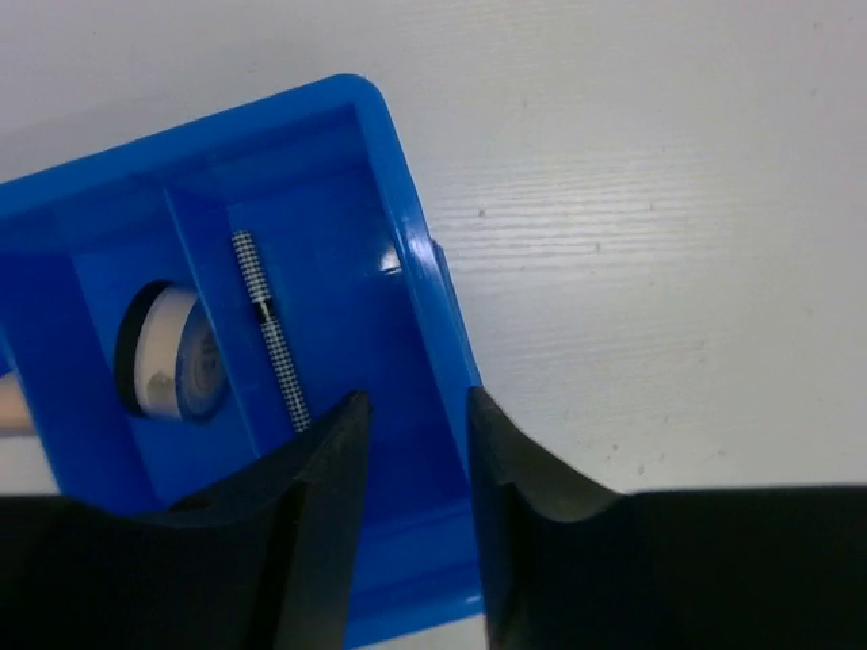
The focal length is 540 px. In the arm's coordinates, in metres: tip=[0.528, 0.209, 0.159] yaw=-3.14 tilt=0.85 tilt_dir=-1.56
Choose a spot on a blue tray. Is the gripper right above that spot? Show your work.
Blue tray: at (302, 168)
Going straight down, the gripper lands at: (428, 361)
Offset right in the picture ~ -0.053 m
Offset up in the picture ~ 0.088 m
Picture right, in the arm's axes = (cos(yaw), sin(yaw)) = (cos(-3.14), sin(-3.14)) = (-1.000, -0.002)
Picture up, in the arm's axes = (-sin(yaw), cos(yaw)) = (0.002, -1.000)
Move = offset right * picture right + offset up * picture up = -0.053 * (-1.000, -0.002) + 0.088 * (0.002, -1.000) = (0.053, -0.088) m
Goal = tip + move = (0.528, 0.209) + (0.053, -0.088) = (0.581, 0.121) m
Length of the move = sqrt(0.053**2 + (-0.088)**2) = 0.103 m
Lined up (within 0.02 m)? 0.103 >= 0.02, so no
